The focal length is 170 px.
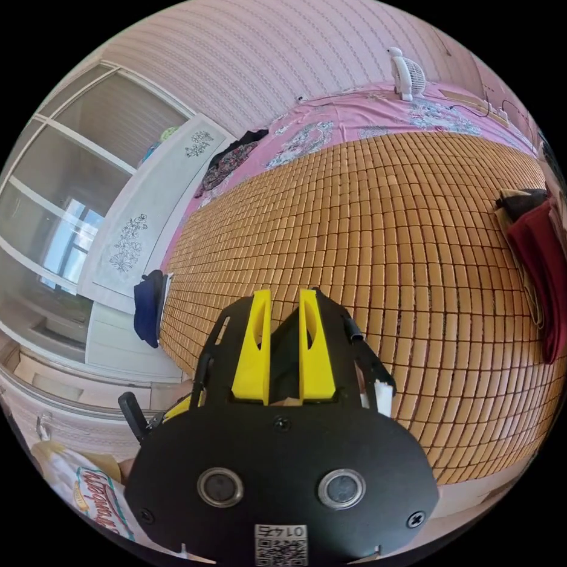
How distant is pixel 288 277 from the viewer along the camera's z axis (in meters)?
0.371

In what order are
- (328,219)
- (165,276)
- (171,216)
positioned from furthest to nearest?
1. (171,216)
2. (165,276)
3. (328,219)

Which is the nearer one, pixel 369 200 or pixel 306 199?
pixel 369 200

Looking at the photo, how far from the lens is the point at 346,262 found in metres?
0.310

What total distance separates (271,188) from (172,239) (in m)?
0.930

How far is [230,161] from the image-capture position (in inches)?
36.57

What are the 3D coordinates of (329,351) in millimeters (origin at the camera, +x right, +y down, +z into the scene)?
(21, 31, 72)

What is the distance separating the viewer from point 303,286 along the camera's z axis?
34.1cm

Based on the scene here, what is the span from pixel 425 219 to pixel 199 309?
65.2 cm

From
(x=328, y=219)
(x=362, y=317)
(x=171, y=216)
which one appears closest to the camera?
(x=362, y=317)

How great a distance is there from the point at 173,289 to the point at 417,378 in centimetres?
93.1

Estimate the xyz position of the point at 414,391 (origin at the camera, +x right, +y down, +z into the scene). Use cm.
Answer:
(18.9, 15.1, 16.7)

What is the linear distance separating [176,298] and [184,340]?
0.836 ft

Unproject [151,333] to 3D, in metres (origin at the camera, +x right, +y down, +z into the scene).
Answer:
(-0.673, 0.246, 0.683)

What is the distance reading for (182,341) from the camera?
1.713ft

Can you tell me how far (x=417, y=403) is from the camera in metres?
0.156

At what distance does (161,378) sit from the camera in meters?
1.147

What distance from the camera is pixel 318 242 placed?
0.363 m

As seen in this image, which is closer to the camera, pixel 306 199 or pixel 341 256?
pixel 341 256

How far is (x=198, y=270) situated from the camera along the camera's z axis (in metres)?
0.633

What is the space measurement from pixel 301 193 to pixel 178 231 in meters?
1.009

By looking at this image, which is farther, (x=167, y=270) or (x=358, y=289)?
(x=167, y=270)

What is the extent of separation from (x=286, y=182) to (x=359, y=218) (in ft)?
1.065
